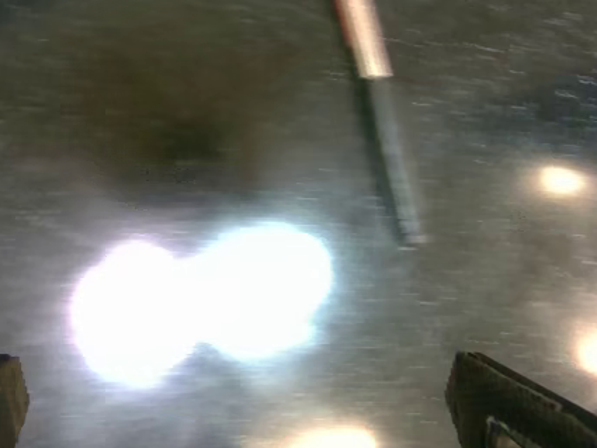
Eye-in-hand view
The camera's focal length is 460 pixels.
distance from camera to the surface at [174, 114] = 203 mm.
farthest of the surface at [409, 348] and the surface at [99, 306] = The surface at [409, 348].
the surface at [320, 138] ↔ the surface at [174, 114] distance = 68 mm.
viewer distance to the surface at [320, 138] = 218 mm.
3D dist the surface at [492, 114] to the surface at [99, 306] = 210 mm.
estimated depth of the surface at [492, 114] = 233 mm.
